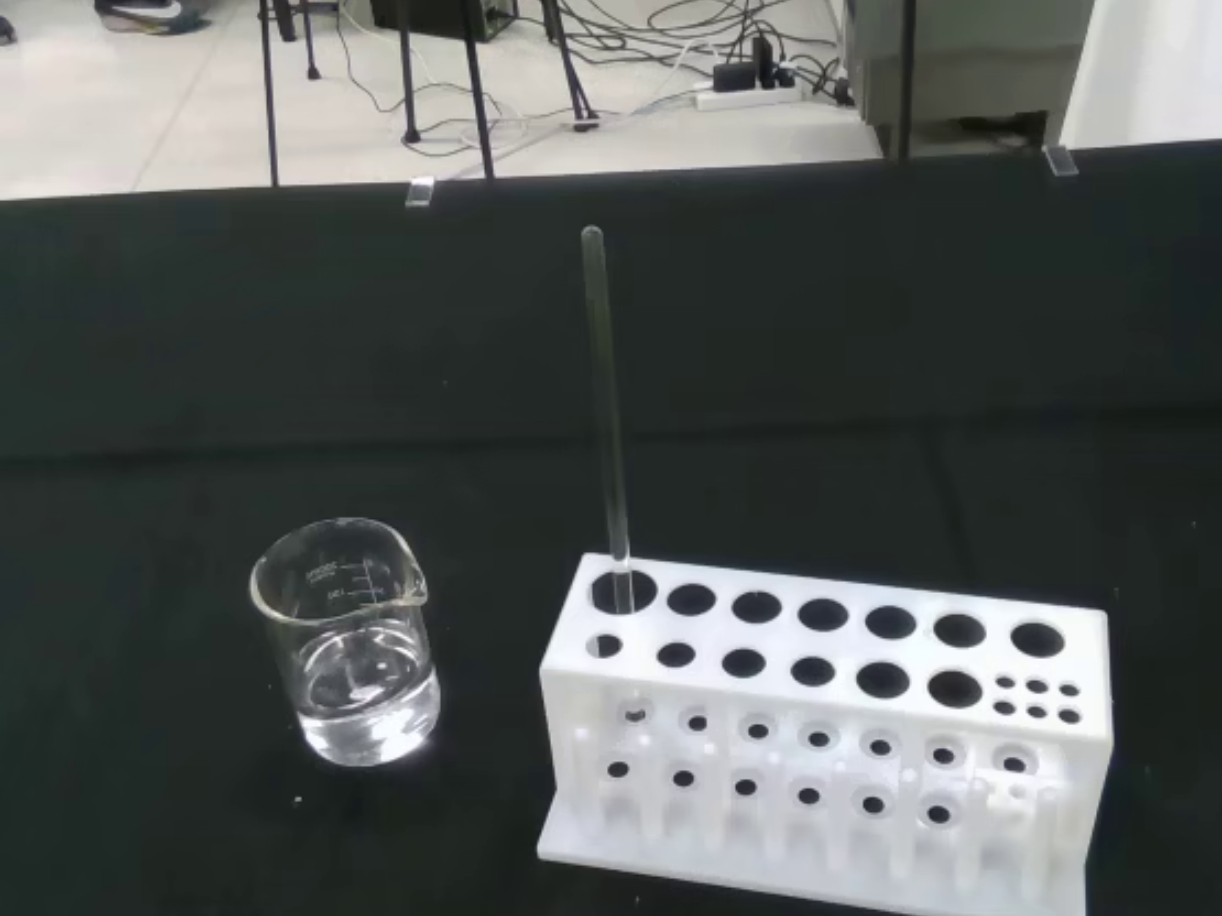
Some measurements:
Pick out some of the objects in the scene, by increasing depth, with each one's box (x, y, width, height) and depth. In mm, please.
1. glass stirring rod: [581, 227, 53, 387], 505 mm
2. clear glass beaker: [249, 517, 191, 249], 632 mm
3. white power strip: [696, 86, 110, 26], 2850 mm

